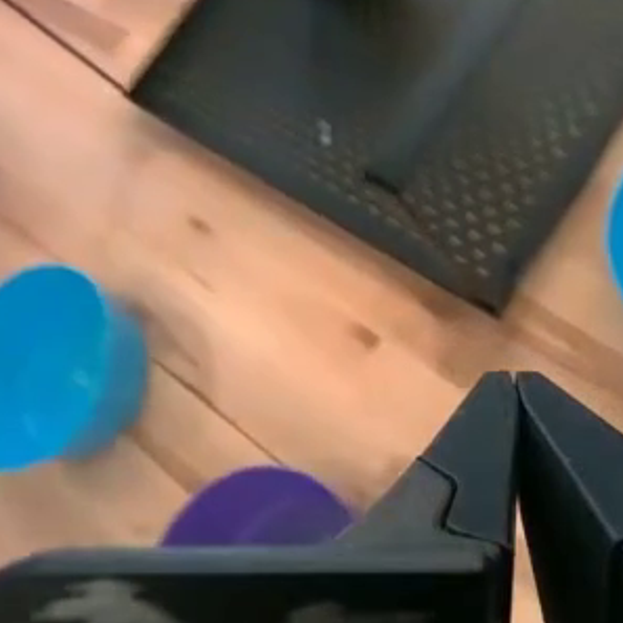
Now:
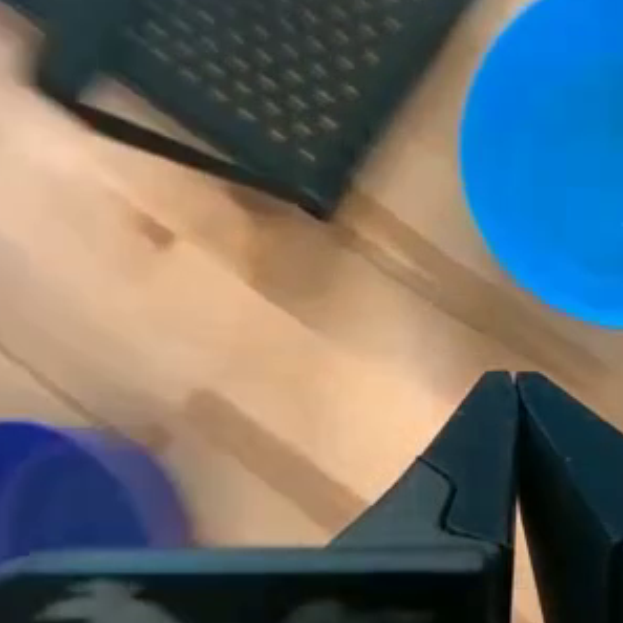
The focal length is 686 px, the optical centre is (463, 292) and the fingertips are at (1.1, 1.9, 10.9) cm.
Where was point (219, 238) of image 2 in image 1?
[413, 338]
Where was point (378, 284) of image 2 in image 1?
[541, 366]
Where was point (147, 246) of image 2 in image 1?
[359, 348]
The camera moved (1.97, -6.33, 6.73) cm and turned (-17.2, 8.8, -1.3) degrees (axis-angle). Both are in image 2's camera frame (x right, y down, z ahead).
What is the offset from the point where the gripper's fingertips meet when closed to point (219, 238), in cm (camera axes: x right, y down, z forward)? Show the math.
Same point in image 1: (413, 338)
Lens distortion: small
Corrected for the turn = (413, 338) rotated by (17.2, -8.8, 1.3) degrees = (303, 125)
Disparity in y = 125 − 238 = -113 px
Pixels from centre = 125 − 292 = -167 px
Depth = (focal length × move down − pixels from centre × move ahead) / disparity = (686 × (-6.33) − (-167) × 6.73) / (-113) = (-4342.38 − (-1123.91)) / (-113) = -3218.47 / (-113) = 28.5 cm
Right of the camera = (x − centre x) × depth / focal length = (219 − 463) × 28.5 / 686 = -10.1 cm
Down from the camera = (y − centre y) × depth / focal length = (238 − 292) × 28.5 / 686 = -2.2 cm
From the fingertips = (right, down, depth) − fingertips = (-10.1, -2.2, 28.5) − (1.1, 1.9, 10.9) = (-11.2, -4.1, 17.6) cm
Is that point where the fingertips would close? no
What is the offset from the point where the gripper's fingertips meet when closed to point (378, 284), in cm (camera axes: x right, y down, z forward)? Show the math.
Same point in image 1: (541, 366)
Lens distortion: small
Corrected for the turn = (541, 366) rotated by (17.2, -8.8, 1.3) degrees = (435, 158)
Disparity in y = 158 − 284 = -126 px
Pixels from centre = 158 − 292 = -134 px
Depth = (focal length × move down − pixels from centre × move ahead) / disparity = (686 × (-6.33) − (-134) × 6.73) / (-126) = (-4342.38 − (-901.82)) / (-126) = -3440.56 / (-126) = 27.3 cm
Right of the camera = (x − centre x) × depth / focal length = (378 − 463) × 27.3 / 686 = -3.4 cm
Down from the camera = (y − centre y) × depth / focal length = (284 − 292) × 27.3 / 686 = -0.3 cm
From the fingertips = (right, down, depth) − fingertips = (-3.4, -0.3, 27.3) − (1.1, 1.9, 10.9) = (-4.5, -2.2, 16.4) cm
Is that point where the fingertips would close? no
